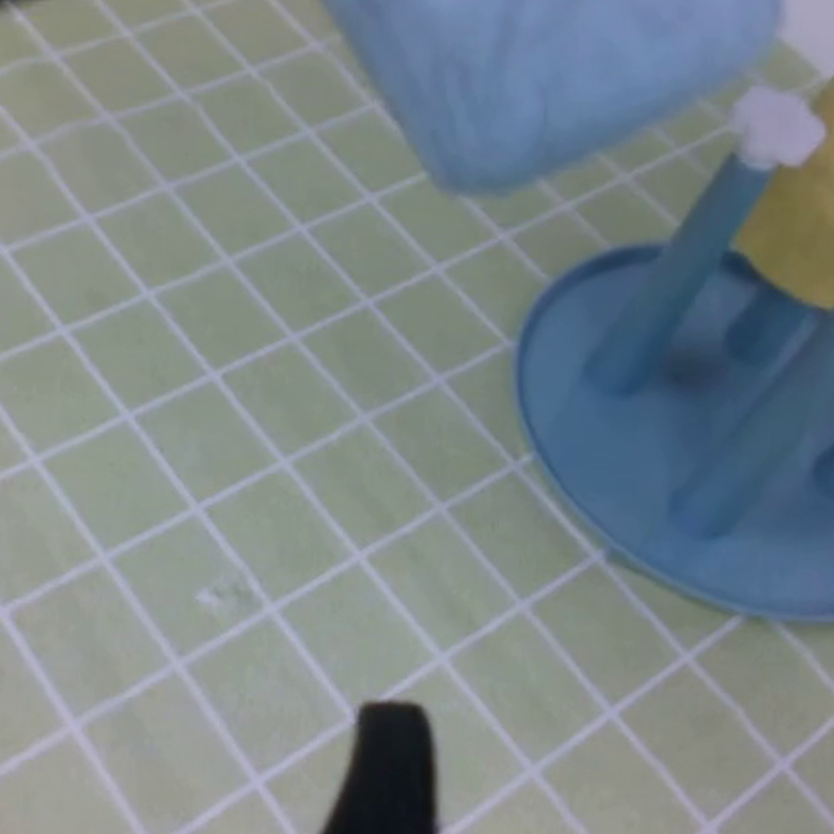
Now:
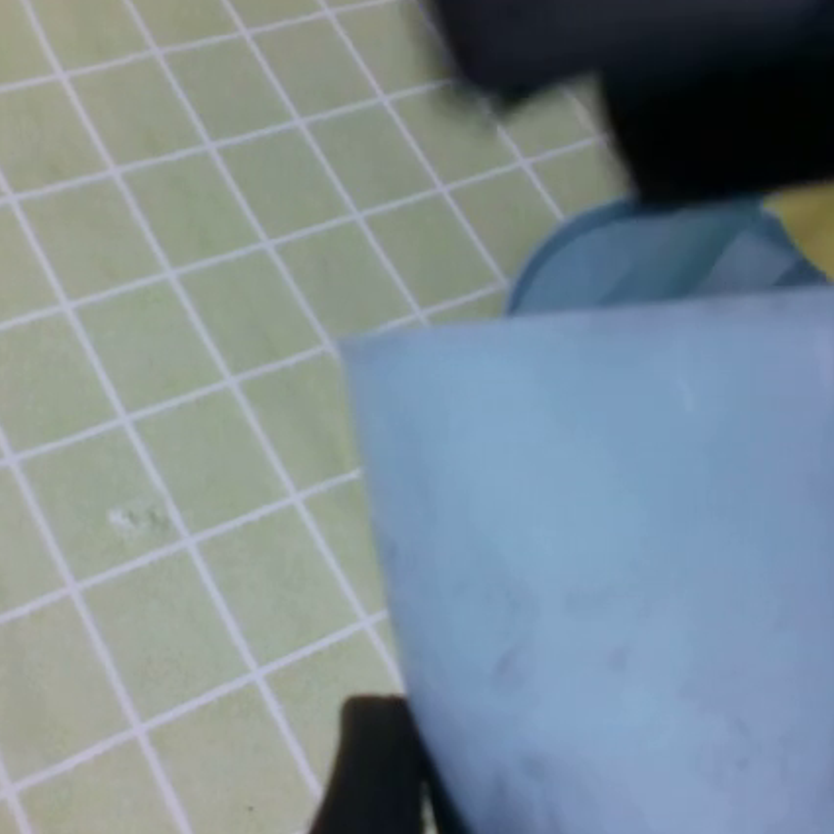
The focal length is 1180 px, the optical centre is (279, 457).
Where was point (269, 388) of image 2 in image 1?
[318, 464]
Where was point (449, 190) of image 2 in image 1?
[443, 269]
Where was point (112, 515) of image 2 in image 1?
[200, 595]
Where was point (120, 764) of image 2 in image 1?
[246, 815]
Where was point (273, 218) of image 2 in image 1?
[293, 314]
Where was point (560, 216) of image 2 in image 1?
[546, 278]
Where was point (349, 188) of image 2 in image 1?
[356, 280]
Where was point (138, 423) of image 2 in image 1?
[208, 510]
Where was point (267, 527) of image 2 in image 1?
[338, 586]
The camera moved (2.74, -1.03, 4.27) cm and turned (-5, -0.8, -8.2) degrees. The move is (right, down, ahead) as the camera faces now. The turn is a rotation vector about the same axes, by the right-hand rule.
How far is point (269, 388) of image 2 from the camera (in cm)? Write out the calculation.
In image 1: (318, 464)
Lens distortion: small
Without the rotation = (318, 464) rotated by (5, 0.8, 8.2) degrees = (341, 368)
Parallax in x = 341 - 269 = 72 px
Pixels from centre = 341 - 279 = 62 px
Depth = (focal length × move right - pixels from centre × move ahead) / parallax = (1180 × 2.74 - 62 × 4.27) / 72 = (3233.2 - 264.74) / 72 = 2968.46 / 72 = 41.2 cm
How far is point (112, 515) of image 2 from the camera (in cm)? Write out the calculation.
In image 1: (200, 595)
Lens distortion: small
Without the rotation = (200, 595) rotated by (5, 0.8, 8.2) degrees = (205, 480)
Parallax in x = 205 - 112 = 93 px
Pixels from centre = 205 - 279 = -74 px
Depth = (focal length × move right - pixels from centre × move ahead) / parallax = (1180 × 2.74 - (-74) × 4.27) / 93 = (3233.2 - (-315.98)) / 93 = 3549.18 / 93 = 38.2 cm
